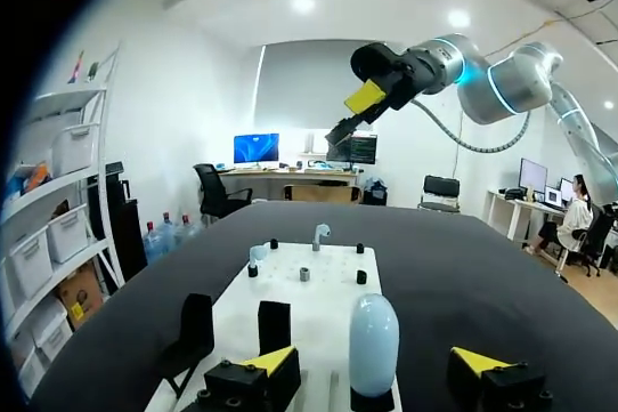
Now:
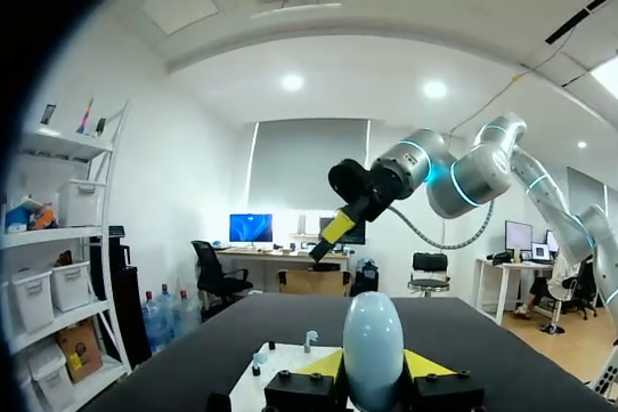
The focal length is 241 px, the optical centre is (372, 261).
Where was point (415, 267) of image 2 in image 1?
[426, 190]
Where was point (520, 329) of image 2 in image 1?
hidden
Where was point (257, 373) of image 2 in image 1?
[254, 274]
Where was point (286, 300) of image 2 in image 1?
[291, 206]
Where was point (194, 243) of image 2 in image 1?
[196, 168]
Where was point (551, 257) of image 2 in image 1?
[563, 205]
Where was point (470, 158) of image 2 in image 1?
[510, 62]
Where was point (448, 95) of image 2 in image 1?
[473, 26]
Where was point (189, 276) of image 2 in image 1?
[192, 202]
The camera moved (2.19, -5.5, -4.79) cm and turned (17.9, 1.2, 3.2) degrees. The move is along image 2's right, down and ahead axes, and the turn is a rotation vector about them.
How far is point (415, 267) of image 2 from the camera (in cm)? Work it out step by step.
Same point in image 1: (426, 190)
Lens distortion: small
Without the rotation = (426, 190) rotated by (-17.9, -1.2, -3.2) degrees = (417, 265)
Disparity in x = 417 - 415 = 2 px, too small to triangulate
Estimated depth ~ 219.7 cm
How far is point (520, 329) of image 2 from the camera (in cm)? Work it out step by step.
Same point in image 1: hidden, so can't triangulate
Estimated depth ~ 229.8 cm
